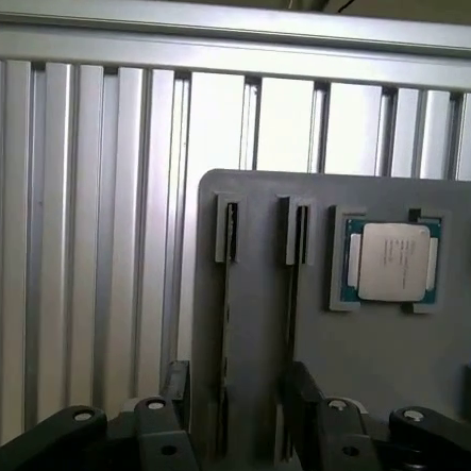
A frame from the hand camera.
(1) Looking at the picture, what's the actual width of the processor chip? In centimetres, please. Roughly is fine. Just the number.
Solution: 4
